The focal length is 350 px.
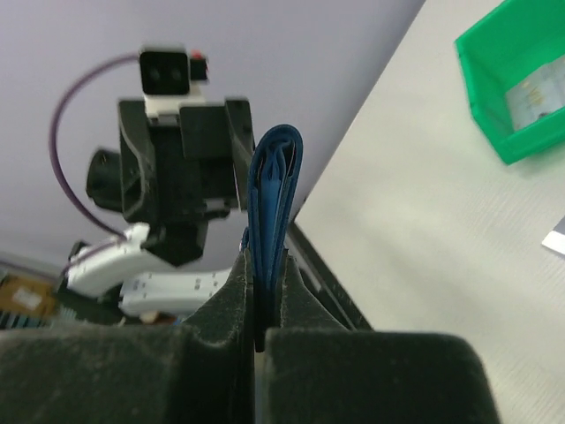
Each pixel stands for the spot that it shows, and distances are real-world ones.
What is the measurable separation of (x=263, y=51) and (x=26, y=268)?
678 millimetres

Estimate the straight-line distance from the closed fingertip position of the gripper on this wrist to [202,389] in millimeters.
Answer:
106

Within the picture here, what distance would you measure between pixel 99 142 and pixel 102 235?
20.2cm

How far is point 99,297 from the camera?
528 mm

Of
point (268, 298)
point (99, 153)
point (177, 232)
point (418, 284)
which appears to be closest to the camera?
point (268, 298)

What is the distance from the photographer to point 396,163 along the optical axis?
0.575m

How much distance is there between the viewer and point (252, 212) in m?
0.112

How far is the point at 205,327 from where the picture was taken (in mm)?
73

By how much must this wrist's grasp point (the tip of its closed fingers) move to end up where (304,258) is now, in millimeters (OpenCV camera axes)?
(45, 71, 561)

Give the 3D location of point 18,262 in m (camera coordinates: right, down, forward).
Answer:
(-0.564, 0.103, 0.724)

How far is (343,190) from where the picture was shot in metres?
0.678

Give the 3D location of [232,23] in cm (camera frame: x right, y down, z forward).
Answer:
(-10.0, -36.4, 65.8)

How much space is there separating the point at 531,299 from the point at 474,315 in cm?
5.9

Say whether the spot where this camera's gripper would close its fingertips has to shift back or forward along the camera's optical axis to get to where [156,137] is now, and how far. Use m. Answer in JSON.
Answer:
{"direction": "forward", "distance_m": 0.124}

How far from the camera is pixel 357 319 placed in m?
0.518

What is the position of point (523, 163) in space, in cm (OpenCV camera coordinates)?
(27.1, -5.7, 38.8)

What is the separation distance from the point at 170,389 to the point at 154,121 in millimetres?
277

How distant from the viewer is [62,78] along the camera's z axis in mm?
615

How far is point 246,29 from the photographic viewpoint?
26.34 inches

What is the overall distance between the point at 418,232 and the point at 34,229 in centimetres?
73.8

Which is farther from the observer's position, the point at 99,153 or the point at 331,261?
the point at 331,261

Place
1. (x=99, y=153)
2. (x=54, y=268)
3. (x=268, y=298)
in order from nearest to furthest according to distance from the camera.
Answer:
1. (x=268, y=298)
2. (x=99, y=153)
3. (x=54, y=268)

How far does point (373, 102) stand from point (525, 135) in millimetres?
387

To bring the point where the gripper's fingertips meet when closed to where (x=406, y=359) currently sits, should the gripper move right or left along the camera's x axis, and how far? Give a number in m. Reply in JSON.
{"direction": "right", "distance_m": 0.017}

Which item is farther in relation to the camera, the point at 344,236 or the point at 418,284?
the point at 344,236

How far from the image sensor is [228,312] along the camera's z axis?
84 mm

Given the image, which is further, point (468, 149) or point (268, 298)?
point (468, 149)
